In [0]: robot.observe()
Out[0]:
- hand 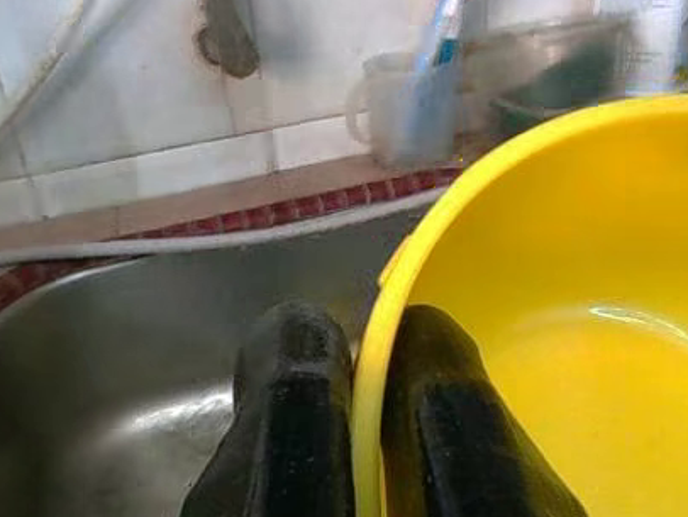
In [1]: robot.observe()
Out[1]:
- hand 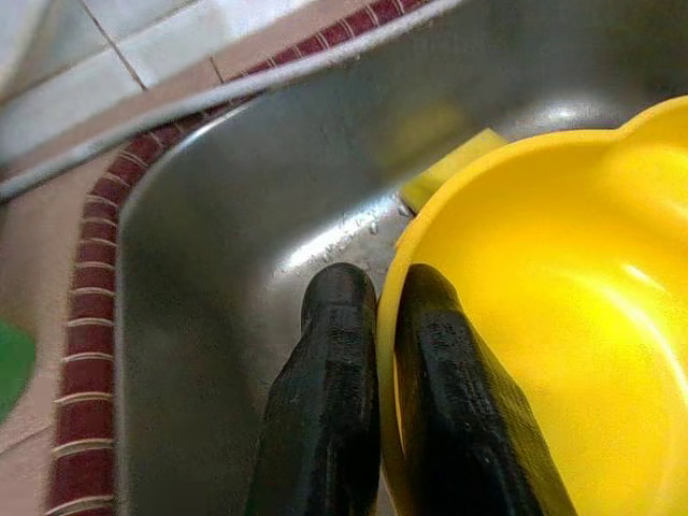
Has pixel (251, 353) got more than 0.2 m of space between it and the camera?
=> yes
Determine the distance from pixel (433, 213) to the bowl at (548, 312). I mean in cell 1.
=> 0.069 m
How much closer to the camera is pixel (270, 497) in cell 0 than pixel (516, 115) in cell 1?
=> 0.305 m
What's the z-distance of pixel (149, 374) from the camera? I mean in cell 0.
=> 0.505 m
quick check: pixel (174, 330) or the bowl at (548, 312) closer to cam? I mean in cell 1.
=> the bowl at (548, 312)
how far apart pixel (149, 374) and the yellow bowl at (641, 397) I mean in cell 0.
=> 0.422 m
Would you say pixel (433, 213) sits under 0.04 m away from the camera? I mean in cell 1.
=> no
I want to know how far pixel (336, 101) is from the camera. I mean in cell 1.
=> 0.298 m
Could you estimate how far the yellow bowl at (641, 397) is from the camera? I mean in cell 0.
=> 0.142 m
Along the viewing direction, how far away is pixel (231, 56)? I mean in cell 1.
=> 0.319 m
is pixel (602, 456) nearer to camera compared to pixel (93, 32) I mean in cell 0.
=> yes
